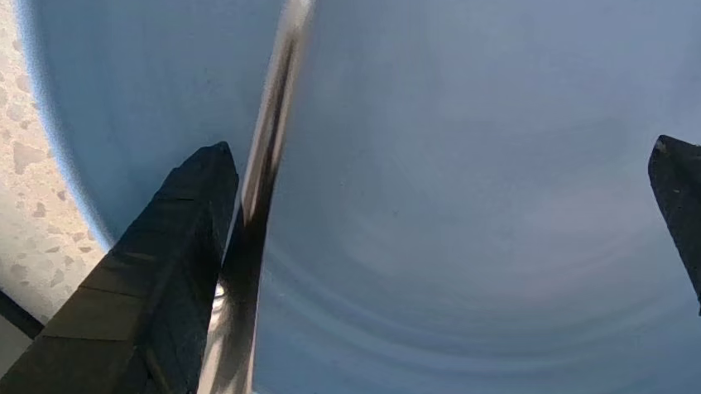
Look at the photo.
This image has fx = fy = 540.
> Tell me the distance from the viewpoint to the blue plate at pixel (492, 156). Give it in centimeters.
~14.3 centimeters
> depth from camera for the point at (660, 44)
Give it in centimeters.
~12.9 centimeters
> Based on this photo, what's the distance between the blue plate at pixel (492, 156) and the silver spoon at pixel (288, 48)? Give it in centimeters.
~6.0 centimeters
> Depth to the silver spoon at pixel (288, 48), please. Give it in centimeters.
~13.0 centimeters
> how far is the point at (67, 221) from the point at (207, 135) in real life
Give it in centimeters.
~4.6 centimeters
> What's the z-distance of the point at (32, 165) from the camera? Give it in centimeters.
~13.7 centimeters
